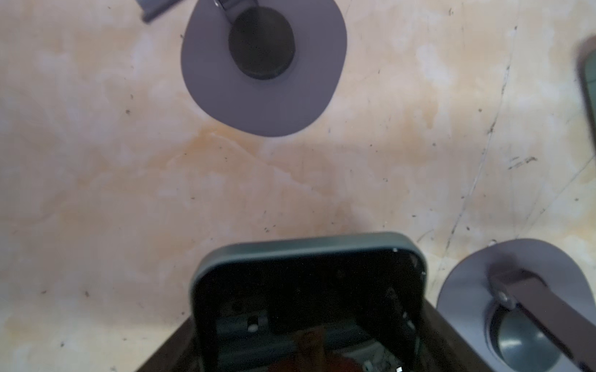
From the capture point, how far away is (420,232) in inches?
4.85

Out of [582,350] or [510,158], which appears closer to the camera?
[582,350]

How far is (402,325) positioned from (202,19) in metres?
0.156

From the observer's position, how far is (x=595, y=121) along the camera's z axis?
0.377ft

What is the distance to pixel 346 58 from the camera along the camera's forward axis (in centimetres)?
12.4

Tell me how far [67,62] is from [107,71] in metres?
0.021

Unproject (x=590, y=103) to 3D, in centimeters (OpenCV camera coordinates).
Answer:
(15.6, -4.1, 11.7)

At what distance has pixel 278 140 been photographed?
4.99 inches

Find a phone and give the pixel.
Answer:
[309, 293]

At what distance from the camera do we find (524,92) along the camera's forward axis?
0.392ft

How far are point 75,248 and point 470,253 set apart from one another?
20.0 centimetres

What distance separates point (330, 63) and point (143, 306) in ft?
0.489

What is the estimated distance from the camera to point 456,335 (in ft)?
0.235

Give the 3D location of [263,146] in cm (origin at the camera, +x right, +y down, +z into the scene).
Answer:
(-1.7, -1.9, 12.7)

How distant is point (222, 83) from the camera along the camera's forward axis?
5.00 inches

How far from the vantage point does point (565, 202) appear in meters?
0.119
